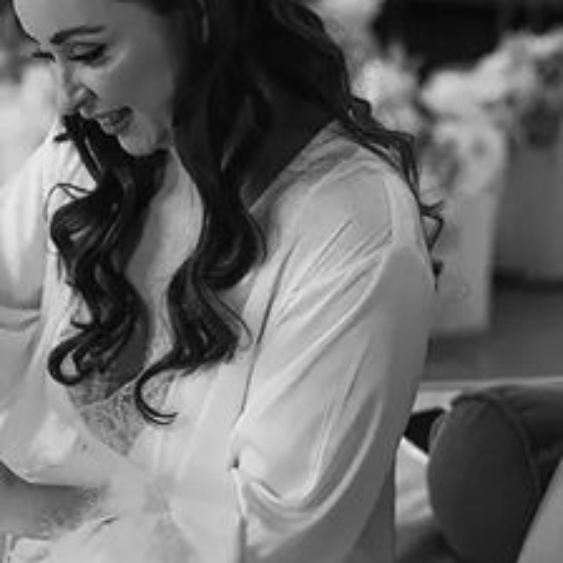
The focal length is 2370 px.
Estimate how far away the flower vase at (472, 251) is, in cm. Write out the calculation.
Endpoints: (472, 192), (460, 337)
Physical size ~ 24.0 cm
Size in pixels = sqrt((472 - 460)**2 + (337 - 192)**2) = 145 px
Depth = focal length * physical size / size in pixels = 2370 * 24.0 / 145 = 392.3 cm
